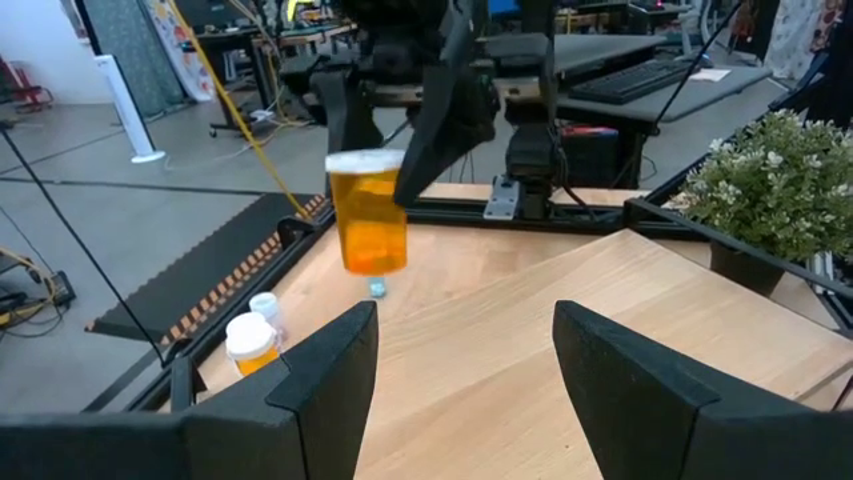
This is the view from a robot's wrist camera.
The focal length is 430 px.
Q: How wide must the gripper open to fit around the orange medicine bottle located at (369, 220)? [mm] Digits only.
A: 38
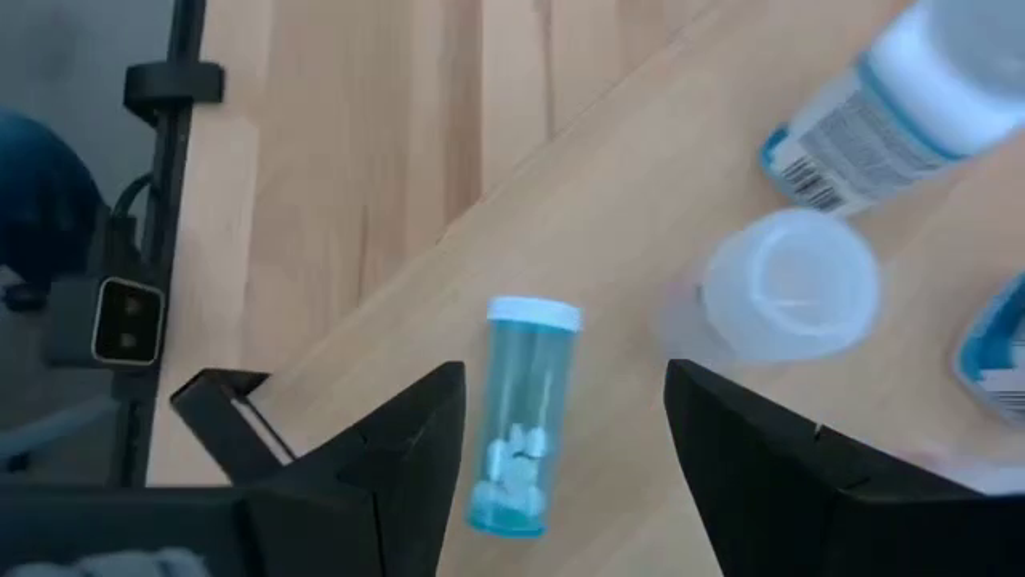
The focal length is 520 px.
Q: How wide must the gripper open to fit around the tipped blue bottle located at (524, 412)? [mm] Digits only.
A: 21
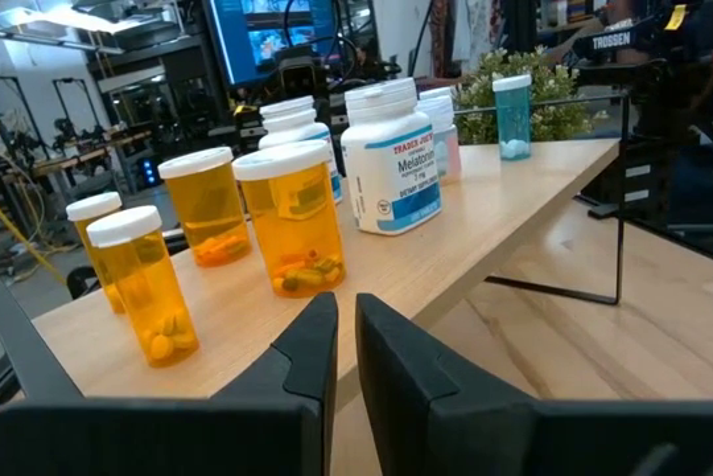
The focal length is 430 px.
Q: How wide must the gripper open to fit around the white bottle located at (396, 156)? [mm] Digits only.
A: 52
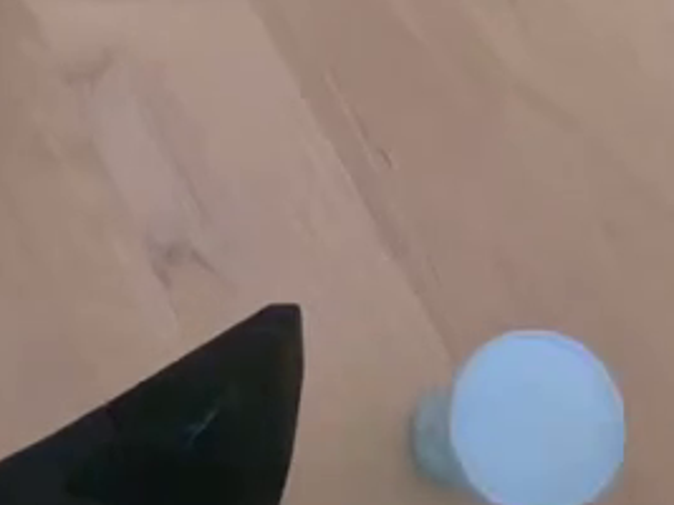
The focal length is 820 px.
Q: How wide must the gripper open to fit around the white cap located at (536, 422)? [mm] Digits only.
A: 24
